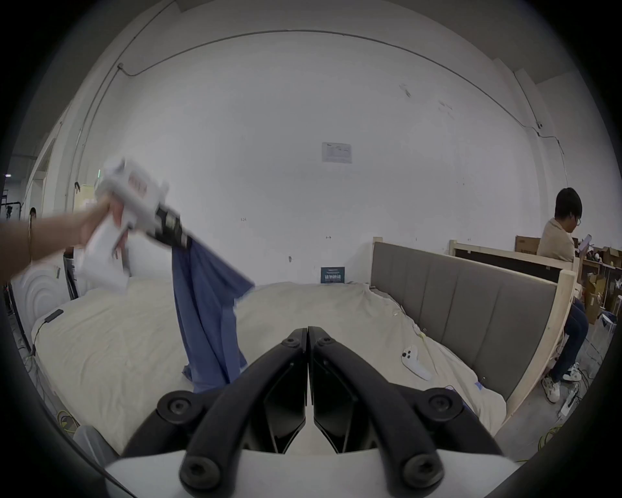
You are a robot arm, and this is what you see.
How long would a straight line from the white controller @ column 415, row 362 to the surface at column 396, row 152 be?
1452 millimetres

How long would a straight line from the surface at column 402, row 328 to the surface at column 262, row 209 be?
1112 millimetres

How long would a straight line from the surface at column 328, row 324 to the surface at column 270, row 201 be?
916 millimetres

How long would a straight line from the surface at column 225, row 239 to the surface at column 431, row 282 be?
1276 millimetres

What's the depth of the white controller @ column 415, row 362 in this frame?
404 millimetres

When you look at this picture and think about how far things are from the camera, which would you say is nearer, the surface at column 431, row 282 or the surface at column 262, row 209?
the surface at column 431, row 282

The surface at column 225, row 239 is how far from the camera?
1255 millimetres

